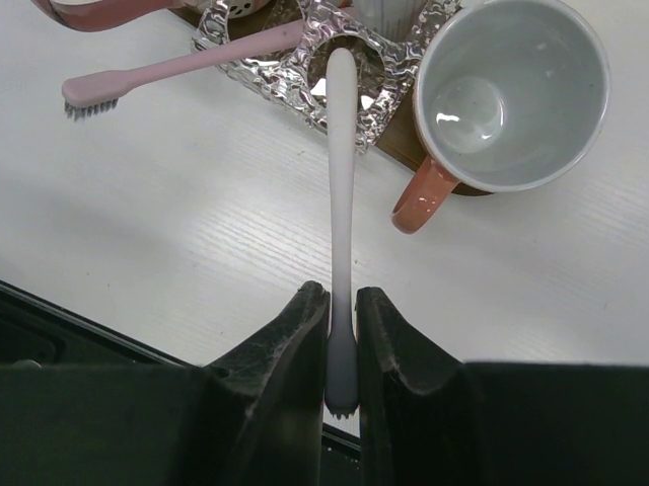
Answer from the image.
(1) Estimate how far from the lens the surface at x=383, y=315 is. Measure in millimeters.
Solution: 110
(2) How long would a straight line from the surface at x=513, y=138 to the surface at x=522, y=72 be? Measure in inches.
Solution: 1.5
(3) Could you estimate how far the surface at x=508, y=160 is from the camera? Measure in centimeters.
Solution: 22.5
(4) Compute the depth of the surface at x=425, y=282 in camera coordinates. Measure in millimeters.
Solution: 330
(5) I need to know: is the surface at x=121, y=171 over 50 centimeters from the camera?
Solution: no
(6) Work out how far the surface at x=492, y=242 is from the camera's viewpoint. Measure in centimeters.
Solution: 31.8
